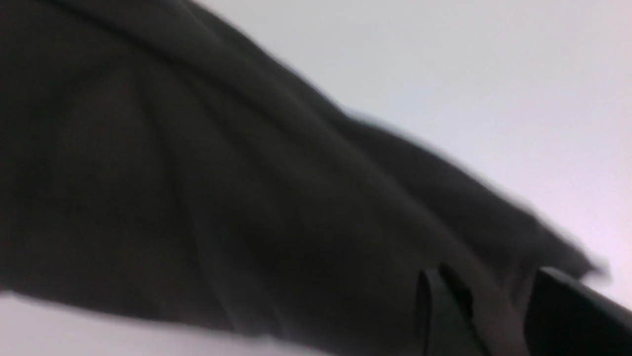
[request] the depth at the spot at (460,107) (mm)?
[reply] 244 mm.
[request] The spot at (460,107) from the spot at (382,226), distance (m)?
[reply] 0.082 m.
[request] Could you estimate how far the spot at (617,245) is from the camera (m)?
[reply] 0.243 m.
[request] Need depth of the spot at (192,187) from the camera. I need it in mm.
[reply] 204 mm.
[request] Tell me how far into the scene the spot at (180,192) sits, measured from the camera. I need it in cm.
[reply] 20.4 cm.
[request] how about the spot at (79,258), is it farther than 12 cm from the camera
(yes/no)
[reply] Yes.
